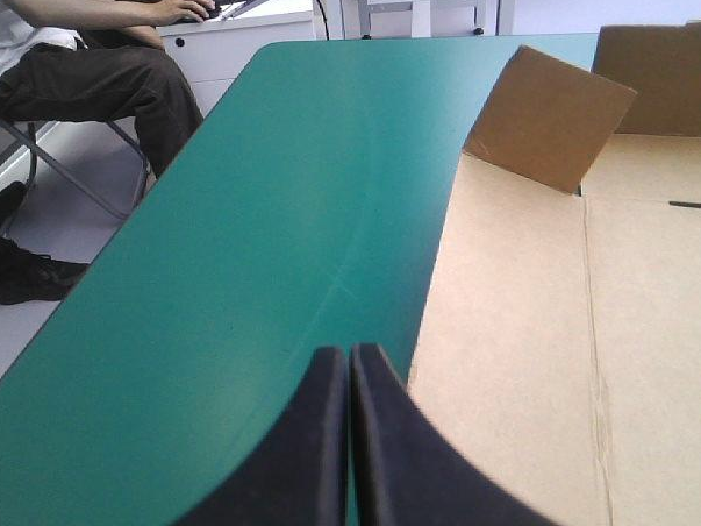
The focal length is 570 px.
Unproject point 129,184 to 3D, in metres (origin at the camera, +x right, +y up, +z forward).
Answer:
(-0.780, 0.278, 2.016)

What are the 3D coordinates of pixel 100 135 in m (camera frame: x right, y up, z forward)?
(-1.010, 0.516, 2.302)

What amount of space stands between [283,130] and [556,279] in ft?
0.998

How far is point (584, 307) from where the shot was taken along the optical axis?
35.8 centimetres

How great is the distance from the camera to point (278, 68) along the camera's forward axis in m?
0.677

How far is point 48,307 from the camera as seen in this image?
1.601 metres

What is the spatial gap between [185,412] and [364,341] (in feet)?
0.359

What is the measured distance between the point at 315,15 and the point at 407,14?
1.485m

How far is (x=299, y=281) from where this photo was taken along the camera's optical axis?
395 millimetres

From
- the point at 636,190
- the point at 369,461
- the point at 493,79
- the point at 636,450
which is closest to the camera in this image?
the point at 369,461

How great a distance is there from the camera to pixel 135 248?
0.436m

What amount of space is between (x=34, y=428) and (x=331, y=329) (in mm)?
174

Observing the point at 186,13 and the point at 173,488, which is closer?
the point at 173,488

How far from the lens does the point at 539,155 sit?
45.2 centimetres

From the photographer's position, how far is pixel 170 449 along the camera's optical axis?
12.02 inches

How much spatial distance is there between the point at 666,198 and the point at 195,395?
0.361 metres

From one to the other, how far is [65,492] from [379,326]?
188mm

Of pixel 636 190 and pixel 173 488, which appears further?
pixel 636 190

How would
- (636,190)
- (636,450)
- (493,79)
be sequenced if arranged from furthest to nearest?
(493,79)
(636,190)
(636,450)

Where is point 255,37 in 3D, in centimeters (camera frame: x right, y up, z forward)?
(-25.2, 59.6, 149.6)

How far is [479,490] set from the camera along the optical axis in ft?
0.228

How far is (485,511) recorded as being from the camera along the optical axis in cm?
6.4

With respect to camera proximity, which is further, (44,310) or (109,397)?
(44,310)
